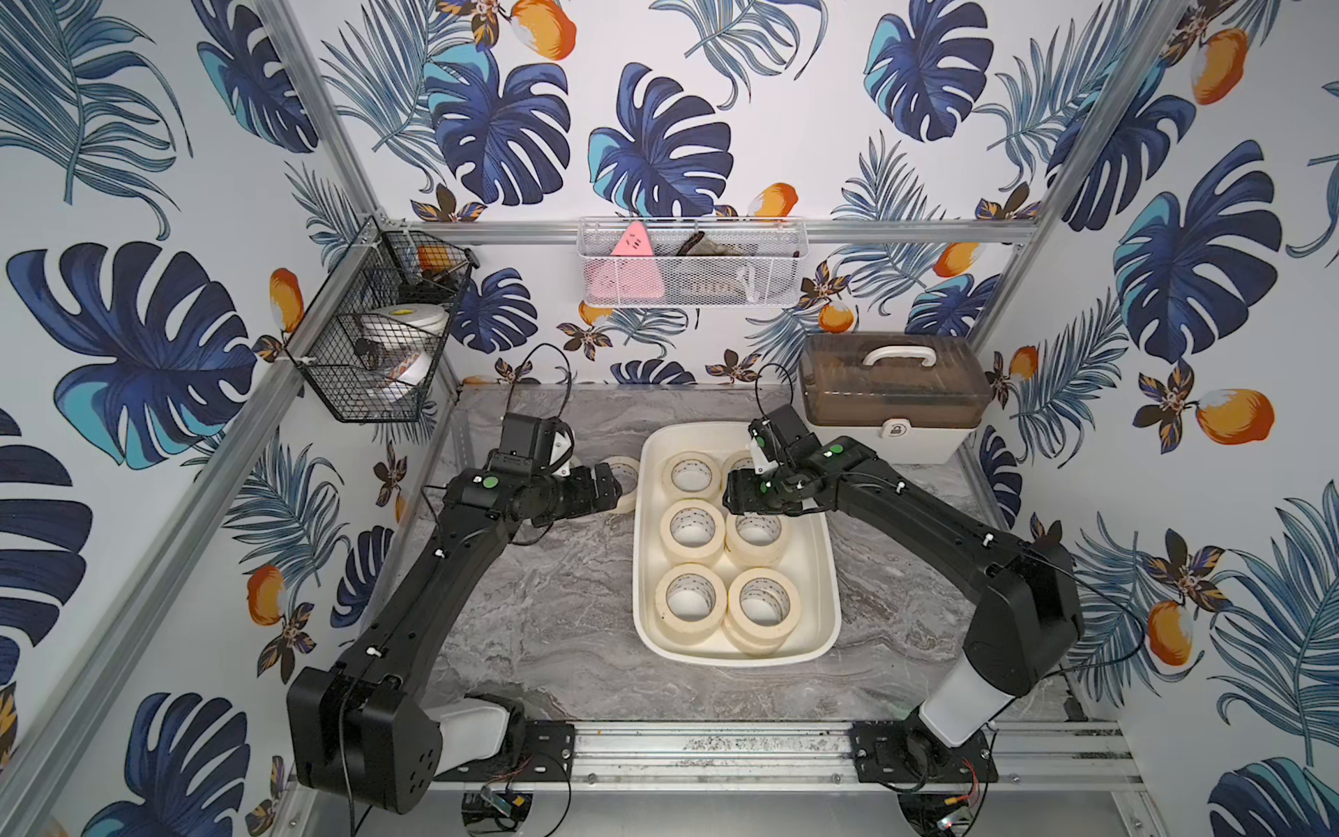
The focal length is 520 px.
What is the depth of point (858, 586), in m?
0.93
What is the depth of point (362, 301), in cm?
93.1
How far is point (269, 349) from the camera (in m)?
0.71
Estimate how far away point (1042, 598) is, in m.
0.50
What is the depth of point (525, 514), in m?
0.58
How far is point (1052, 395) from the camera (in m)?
0.94
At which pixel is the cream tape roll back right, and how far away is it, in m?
(693, 476), 1.066 m
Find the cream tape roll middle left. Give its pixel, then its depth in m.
(692, 531), 0.986 m
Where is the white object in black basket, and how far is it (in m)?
(399, 338), 0.823 m
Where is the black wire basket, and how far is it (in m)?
(371, 342), 0.821 m
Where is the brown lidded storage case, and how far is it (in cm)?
(929, 390), 109.9 cm
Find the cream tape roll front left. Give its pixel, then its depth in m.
(691, 600), 0.907 m
